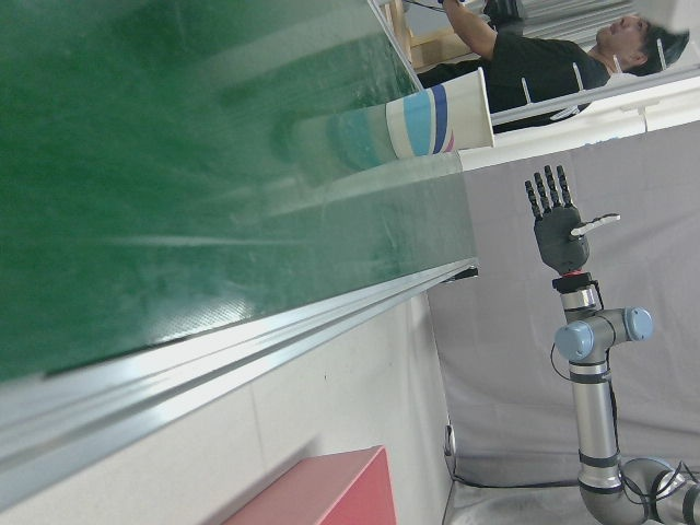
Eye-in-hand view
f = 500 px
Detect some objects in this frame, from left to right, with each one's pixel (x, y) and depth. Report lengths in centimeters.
red box: [350, 488], 61.9 cm
striped paper cup: [452, 115], 46.4 cm

